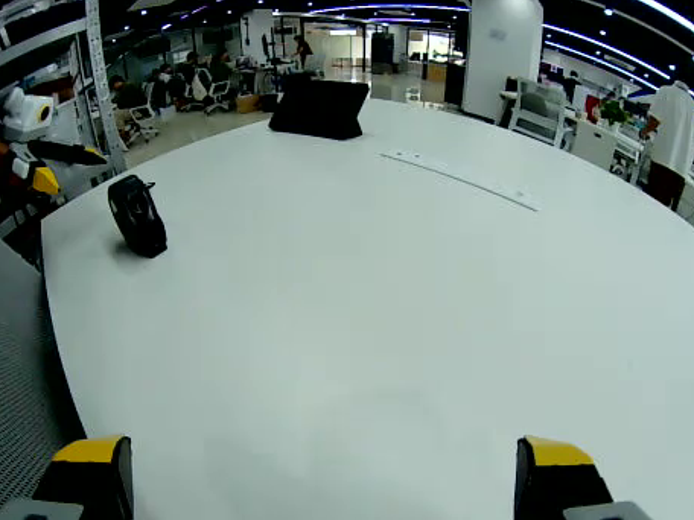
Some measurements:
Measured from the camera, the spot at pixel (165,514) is 122 mm away.
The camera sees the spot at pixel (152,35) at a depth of 4051 mm.
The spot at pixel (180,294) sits 278 mm from the camera.
